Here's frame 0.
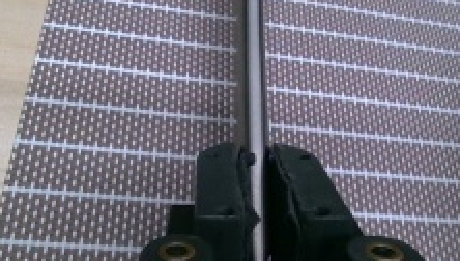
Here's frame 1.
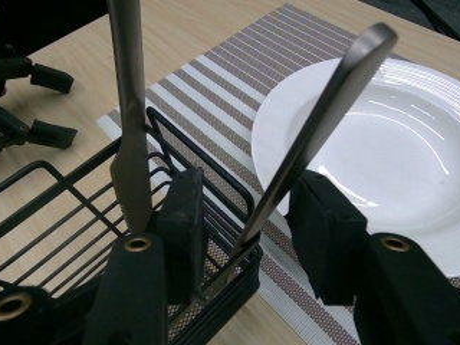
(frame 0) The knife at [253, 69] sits 11 centimetres from the camera.
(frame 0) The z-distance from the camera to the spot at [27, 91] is 12 centimetres.
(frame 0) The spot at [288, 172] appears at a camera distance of 9 centimetres.
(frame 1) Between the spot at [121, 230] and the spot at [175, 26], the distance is 29 centimetres.
